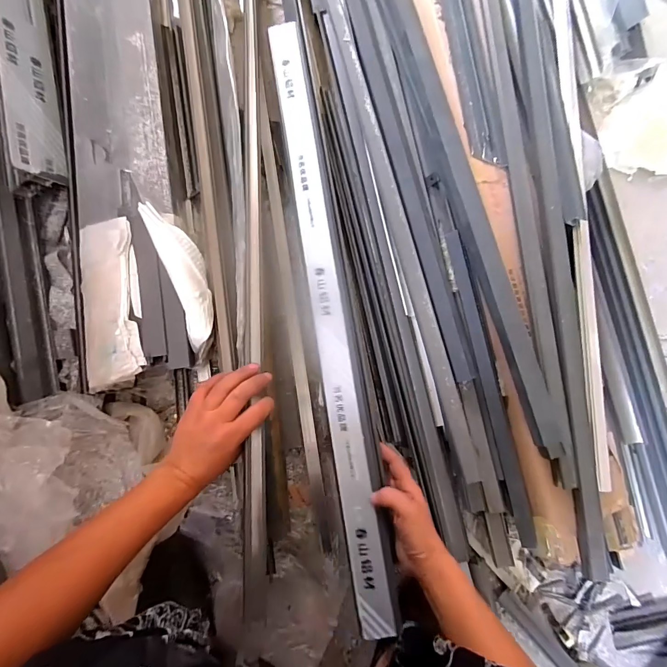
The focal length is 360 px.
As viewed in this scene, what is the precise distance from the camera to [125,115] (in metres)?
0.52

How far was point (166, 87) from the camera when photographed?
56.0 centimetres

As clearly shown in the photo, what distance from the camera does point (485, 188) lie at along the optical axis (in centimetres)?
58.8

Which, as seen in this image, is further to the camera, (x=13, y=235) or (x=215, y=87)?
(x=215, y=87)

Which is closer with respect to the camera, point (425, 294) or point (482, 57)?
point (425, 294)

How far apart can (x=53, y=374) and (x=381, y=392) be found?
47.4cm

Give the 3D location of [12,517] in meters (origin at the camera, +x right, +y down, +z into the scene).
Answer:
(-0.373, 0.214, 0.423)

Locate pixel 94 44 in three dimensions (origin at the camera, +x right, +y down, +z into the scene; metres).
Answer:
(-0.352, -0.426, 0.536)

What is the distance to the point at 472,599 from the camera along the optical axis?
0.39 meters

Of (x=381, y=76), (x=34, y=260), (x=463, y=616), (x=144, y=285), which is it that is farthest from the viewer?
(x=381, y=76)

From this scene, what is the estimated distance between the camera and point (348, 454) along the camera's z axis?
1.532 ft

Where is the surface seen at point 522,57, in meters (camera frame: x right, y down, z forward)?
(0.316, -0.463, 0.610)

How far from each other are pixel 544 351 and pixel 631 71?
57.5cm

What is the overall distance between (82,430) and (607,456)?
736mm

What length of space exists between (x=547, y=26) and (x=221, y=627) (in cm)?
106.9

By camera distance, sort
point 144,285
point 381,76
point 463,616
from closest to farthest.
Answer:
point 463,616
point 144,285
point 381,76

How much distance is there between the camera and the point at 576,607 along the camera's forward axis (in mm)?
556

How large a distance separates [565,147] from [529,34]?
216 mm

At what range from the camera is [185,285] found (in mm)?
491

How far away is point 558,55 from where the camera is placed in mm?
617

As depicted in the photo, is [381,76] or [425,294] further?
[381,76]

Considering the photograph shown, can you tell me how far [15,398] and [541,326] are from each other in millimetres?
742

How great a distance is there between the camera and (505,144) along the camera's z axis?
0.59 m
